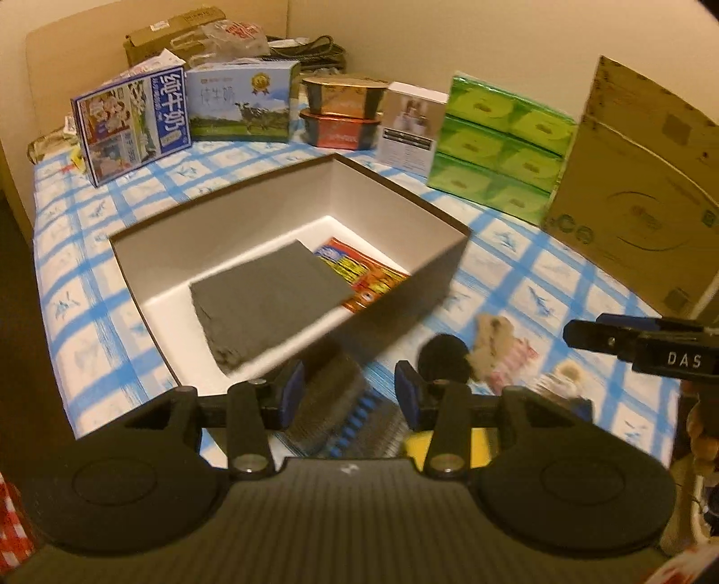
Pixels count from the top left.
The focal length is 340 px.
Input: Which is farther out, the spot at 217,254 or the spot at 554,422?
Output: My answer is the spot at 217,254.
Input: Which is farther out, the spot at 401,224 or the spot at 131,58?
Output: My answer is the spot at 131,58.
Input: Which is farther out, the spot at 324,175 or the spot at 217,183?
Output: My answer is the spot at 217,183.
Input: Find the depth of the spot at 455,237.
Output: The depth is 393 mm.
